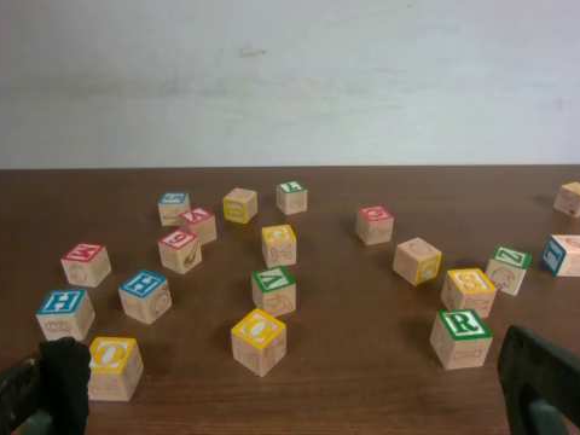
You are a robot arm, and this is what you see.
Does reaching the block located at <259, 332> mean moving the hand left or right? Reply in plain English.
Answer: Left, I think.
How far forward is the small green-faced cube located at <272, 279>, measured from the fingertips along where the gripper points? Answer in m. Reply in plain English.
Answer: 0.210 meters or so.
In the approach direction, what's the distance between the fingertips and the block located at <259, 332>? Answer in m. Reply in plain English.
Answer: Something like 0.151 meters.
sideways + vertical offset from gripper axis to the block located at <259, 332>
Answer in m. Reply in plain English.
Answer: In the end effector's frame, pointing the fingers straight at the block located at <259, 332> calls for a shift of 0.017 meters to the left and 0.130 meters down.
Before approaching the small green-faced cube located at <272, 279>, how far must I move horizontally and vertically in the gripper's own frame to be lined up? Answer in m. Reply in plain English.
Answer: You'd move 0.009 meters to the left and 0.124 meters down.
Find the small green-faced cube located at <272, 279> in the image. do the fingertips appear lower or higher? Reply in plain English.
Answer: The fingertips are lower in the image.
